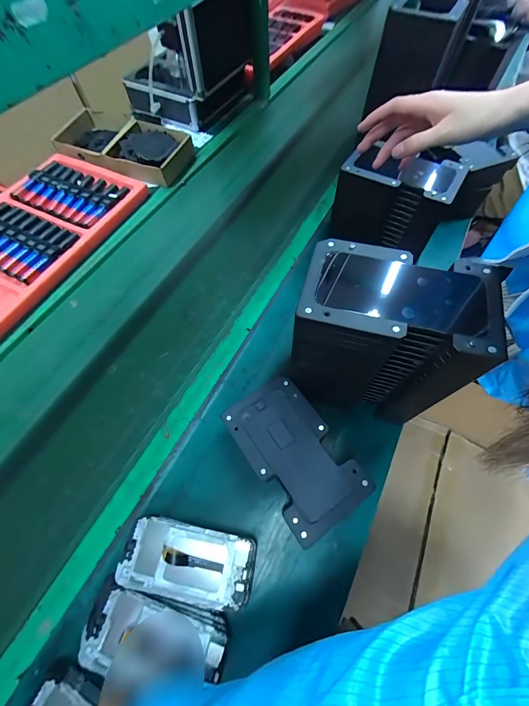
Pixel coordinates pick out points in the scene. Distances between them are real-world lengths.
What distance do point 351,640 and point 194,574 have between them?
0.212 meters

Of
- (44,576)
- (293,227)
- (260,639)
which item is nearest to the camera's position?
(260,639)

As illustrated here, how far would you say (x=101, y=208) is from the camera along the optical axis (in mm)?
652

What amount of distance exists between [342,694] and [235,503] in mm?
270

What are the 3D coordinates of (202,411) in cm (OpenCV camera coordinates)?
(-10.3, 9.8, 48.0)

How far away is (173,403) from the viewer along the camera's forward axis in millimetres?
497

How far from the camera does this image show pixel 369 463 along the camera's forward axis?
17.09 inches

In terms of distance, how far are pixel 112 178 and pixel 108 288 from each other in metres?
0.307

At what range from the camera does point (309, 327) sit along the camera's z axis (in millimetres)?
294

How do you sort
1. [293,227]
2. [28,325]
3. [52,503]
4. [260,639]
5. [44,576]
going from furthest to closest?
[293,227], [28,325], [52,503], [44,576], [260,639]

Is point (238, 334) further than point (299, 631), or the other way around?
point (238, 334)

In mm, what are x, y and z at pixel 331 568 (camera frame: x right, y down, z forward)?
(93, 298, 398)

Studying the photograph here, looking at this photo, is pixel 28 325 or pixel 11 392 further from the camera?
pixel 28 325

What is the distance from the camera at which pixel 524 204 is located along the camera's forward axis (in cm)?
31.0

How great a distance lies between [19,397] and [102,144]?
662mm

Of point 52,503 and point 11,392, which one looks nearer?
point 52,503

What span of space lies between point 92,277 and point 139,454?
395mm

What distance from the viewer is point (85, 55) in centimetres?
17.2

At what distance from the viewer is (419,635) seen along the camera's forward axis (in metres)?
0.181

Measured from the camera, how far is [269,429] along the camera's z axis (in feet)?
1.282

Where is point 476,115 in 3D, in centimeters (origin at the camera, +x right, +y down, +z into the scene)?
(21.8, -24.4, 29.5)

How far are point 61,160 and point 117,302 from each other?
45.1cm

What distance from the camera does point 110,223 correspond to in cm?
64.8
